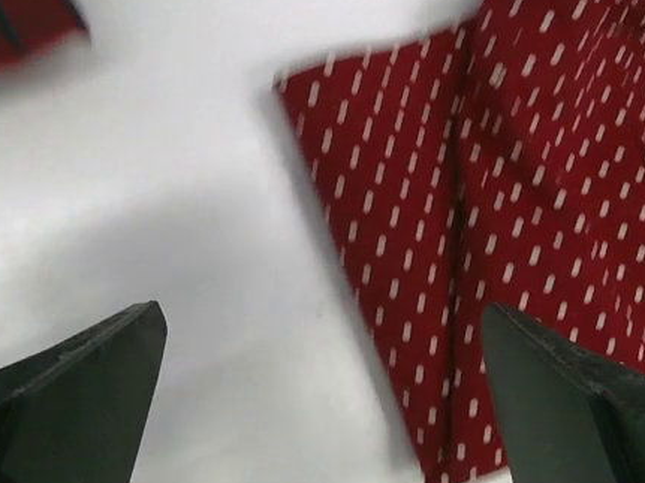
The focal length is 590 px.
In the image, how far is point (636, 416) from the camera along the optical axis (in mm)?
75

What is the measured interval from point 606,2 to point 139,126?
0.197 metres

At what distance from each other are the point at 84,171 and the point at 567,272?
187 millimetres

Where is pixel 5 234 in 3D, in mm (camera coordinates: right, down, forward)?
(-102, -2, 190)

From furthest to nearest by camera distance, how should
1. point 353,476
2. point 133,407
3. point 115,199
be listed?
point 353,476, point 115,199, point 133,407

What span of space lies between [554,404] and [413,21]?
0.601 ft

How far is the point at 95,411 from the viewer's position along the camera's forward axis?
0.113m

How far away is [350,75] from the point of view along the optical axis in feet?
0.725

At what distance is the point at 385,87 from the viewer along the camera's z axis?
22.5cm

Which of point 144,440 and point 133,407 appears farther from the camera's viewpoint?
point 144,440

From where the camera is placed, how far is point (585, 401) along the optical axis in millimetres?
86

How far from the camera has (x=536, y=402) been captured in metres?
0.109

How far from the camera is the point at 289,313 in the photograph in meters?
0.221

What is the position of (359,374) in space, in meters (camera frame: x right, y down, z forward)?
(0.015, 0.053, 0.231)

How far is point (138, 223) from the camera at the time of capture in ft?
0.668

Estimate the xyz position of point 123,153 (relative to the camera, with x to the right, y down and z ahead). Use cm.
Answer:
(-6.8, -3.0, 20.2)

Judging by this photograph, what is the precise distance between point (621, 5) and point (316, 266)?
175mm

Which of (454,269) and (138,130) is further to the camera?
(454,269)

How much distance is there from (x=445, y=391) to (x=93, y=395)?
151 mm

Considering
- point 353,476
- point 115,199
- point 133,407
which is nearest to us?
point 133,407

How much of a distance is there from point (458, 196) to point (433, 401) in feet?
0.267

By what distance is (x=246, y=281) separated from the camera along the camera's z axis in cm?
21.6

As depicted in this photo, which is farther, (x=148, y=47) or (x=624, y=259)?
(x=624, y=259)
